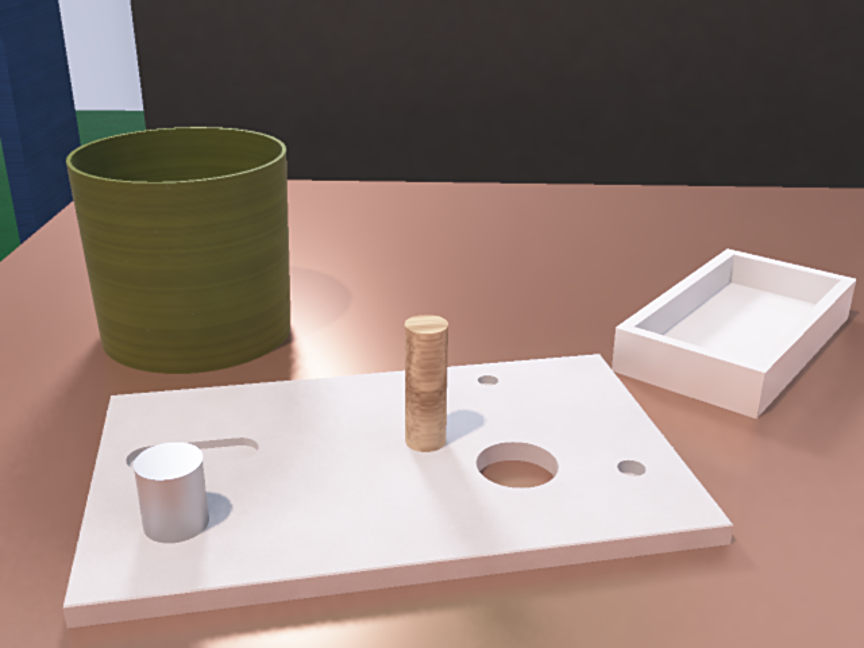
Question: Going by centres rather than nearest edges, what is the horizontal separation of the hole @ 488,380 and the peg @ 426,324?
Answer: approximately 5 cm

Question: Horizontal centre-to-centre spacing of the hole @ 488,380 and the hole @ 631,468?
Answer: approximately 8 cm

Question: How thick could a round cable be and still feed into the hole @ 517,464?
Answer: approximately 3 cm

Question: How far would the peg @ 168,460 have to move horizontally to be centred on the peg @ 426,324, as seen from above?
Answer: approximately 9 cm

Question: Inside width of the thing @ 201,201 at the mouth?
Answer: approximately 9 cm

